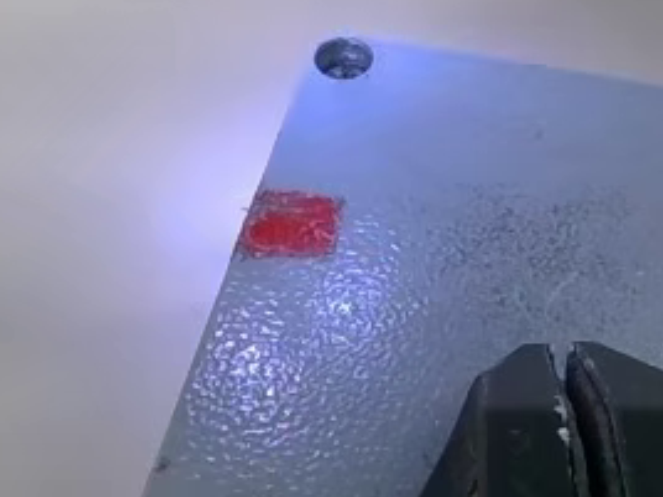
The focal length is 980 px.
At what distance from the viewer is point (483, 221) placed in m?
0.111

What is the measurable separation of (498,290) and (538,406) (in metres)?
0.022

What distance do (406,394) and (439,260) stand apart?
0.017 metres

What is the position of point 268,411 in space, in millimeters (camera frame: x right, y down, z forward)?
(-6, 17, 99)

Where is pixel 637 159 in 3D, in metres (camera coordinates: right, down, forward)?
(0.037, -0.011, 0.115)

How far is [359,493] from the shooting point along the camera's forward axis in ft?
0.302

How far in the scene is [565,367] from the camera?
0.327 feet

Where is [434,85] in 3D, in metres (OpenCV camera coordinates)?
(0.013, -0.021, 0.125)

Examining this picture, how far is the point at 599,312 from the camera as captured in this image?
0.103 metres

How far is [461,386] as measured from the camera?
0.099 meters

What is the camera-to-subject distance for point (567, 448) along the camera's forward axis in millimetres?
79

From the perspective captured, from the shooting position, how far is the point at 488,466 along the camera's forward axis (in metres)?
0.077

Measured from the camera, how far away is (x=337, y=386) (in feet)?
0.328

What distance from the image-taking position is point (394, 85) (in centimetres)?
12.5

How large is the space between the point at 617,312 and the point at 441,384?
0.84 inches
